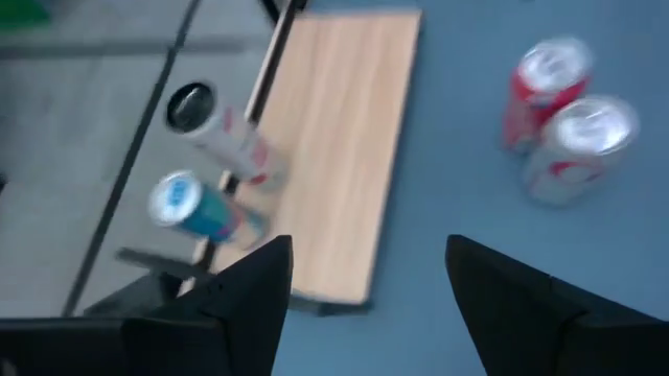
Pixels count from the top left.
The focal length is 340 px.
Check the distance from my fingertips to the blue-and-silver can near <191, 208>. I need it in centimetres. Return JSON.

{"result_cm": 23.7}

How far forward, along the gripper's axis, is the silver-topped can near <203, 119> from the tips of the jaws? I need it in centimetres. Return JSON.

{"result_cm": 20.9}

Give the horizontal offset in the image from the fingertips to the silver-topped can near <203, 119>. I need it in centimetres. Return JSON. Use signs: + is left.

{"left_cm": 13.1}

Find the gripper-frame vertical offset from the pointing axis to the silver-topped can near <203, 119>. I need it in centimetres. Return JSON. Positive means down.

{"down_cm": -1.2}

